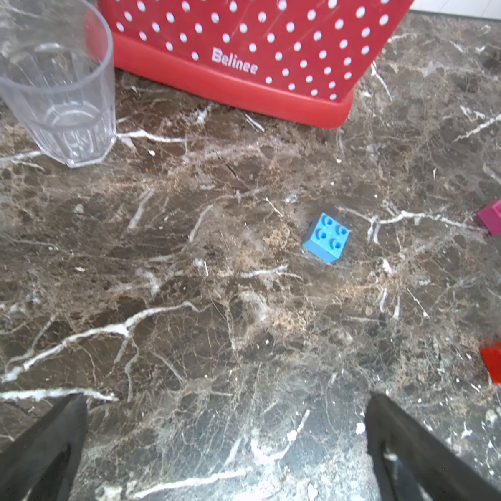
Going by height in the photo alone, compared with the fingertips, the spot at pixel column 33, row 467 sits lower.
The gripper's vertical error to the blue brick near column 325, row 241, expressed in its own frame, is 2.3 centimetres down.
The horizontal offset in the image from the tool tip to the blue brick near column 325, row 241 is 9.4 centimetres right.
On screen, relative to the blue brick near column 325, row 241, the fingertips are lower.
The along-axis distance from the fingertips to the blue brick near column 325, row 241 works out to 17.7 centimetres.
